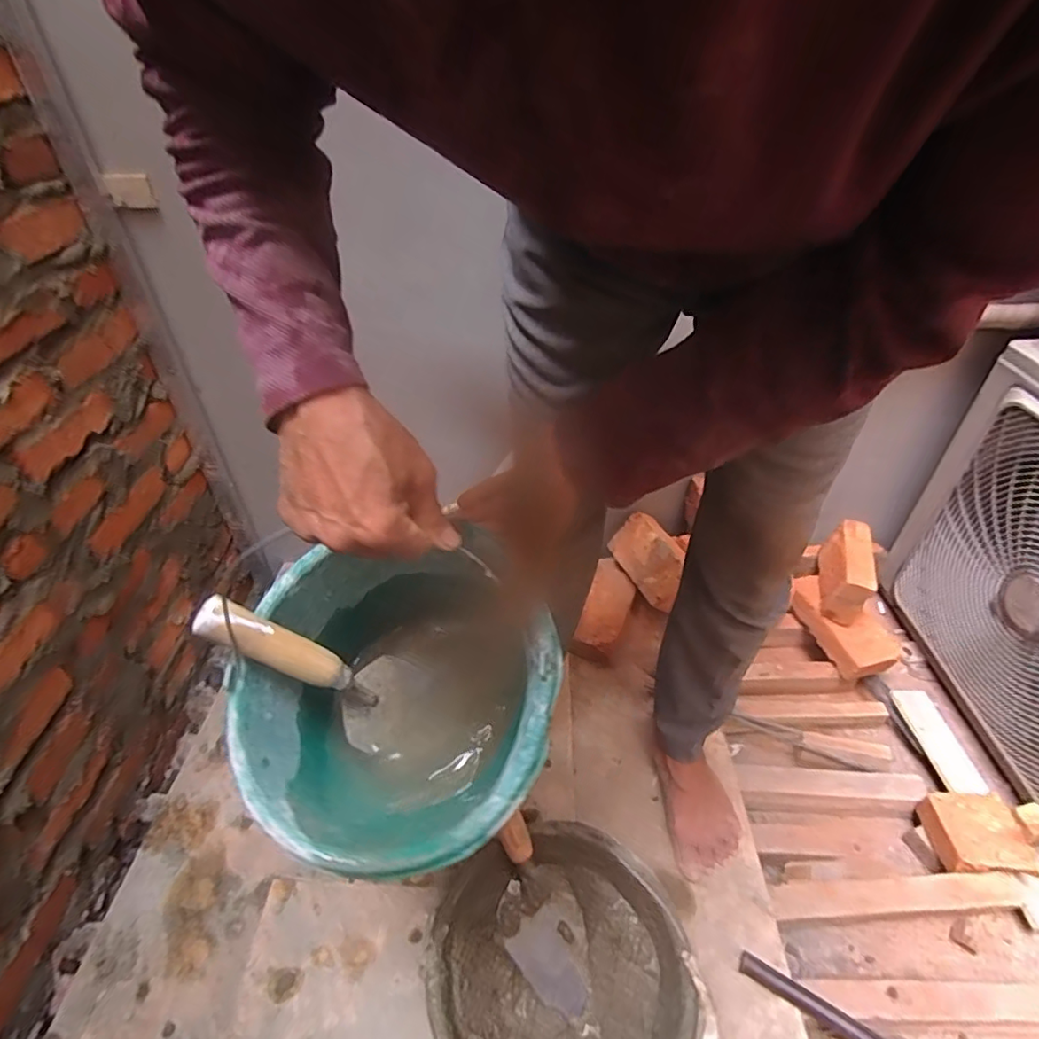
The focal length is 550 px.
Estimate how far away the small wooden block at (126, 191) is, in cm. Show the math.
Endpoints: (102, 174), (157, 209)
True span ~ 9.1 cm
Span in pixels = sqrt((157 - 102)**2 + (209 - 174)**2) = 65 px
Depth = focal length * true span / span in pixels = 550 * 9.1 / 65 = 77.0 cm
